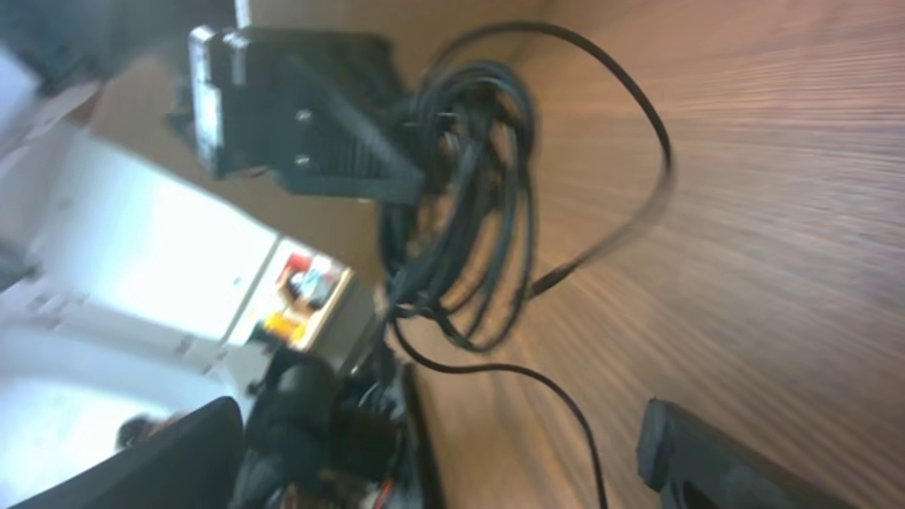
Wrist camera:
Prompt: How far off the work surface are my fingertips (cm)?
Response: roughly 16.3 cm

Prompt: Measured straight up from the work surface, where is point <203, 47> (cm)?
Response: roughly 26.9 cm

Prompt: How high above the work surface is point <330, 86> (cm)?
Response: roughly 22.0 cm

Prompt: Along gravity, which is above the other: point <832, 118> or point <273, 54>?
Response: point <273, 54>

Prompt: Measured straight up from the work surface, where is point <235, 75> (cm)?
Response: roughly 25.5 cm

